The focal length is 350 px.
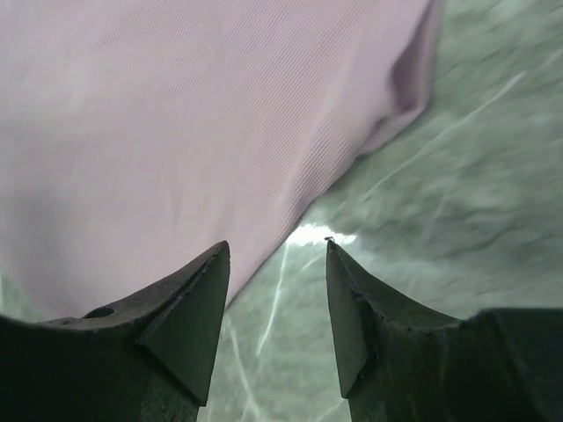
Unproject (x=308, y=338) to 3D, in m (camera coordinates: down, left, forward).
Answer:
(0.084, -0.013, 0.225)

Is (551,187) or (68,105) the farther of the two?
(68,105)

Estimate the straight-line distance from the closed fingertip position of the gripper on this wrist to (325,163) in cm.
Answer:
6.9

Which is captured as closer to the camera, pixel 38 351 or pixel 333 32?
pixel 38 351

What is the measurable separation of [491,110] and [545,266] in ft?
0.265

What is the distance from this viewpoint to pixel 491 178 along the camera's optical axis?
0.167m

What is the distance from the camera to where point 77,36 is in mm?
238

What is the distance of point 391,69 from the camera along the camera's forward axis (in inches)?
6.77

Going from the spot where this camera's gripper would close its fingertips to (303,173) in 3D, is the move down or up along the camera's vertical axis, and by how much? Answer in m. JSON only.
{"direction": "up", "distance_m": 0.039}

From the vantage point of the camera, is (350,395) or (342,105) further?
(342,105)

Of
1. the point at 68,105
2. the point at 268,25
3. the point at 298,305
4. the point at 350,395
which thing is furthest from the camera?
the point at 68,105

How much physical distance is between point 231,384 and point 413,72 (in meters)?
0.242

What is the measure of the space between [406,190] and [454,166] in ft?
0.084

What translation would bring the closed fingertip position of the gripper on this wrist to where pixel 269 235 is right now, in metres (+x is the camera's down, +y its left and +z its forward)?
(-0.002, 0.007, 0.069)

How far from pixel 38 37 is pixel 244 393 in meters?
0.303

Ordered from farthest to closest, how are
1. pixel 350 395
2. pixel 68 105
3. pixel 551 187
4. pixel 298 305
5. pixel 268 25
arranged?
pixel 68 105
pixel 298 305
pixel 268 25
pixel 551 187
pixel 350 395

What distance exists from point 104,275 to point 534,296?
0.973 ft

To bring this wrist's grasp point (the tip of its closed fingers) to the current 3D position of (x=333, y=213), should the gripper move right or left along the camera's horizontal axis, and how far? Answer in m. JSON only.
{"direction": "right", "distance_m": 0.031}

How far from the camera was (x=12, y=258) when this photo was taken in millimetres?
323

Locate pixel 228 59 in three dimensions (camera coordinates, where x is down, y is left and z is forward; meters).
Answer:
(-0.088, 0.035, 0.202)

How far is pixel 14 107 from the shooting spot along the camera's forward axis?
0.277m

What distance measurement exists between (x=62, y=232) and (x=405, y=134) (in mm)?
280

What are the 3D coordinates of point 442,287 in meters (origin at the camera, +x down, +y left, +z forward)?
(0.042, -0.083, 0.187)

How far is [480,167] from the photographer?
0.168m

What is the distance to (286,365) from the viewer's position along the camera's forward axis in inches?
9.29

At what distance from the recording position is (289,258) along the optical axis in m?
0.217

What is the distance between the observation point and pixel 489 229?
17.2cm
